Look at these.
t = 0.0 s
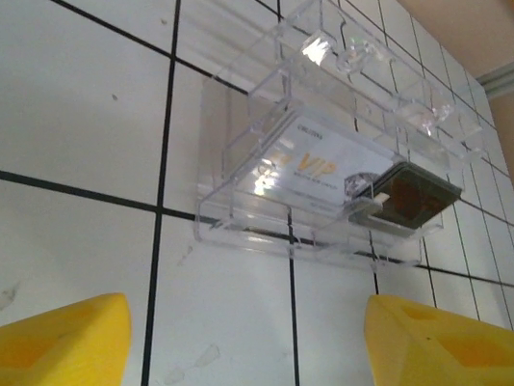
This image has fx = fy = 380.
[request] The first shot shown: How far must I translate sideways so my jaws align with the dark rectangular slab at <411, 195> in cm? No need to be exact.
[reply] right by 12 cm
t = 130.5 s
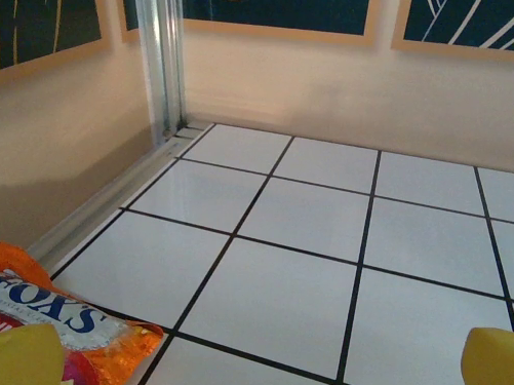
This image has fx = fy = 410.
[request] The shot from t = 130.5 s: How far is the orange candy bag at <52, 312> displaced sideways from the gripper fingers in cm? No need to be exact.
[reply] left by 11 cm
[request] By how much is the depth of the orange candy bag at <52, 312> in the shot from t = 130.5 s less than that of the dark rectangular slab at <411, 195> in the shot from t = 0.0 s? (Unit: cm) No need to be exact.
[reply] 5 cm
